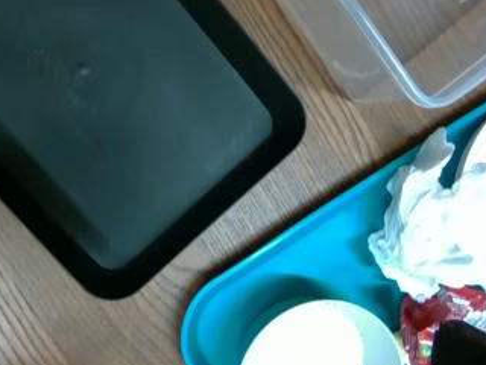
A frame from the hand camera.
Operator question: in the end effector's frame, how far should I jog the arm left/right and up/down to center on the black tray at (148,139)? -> 3.7 cm left and 6.7 cm down.
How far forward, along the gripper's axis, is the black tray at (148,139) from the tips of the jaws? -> 25.4 cm.
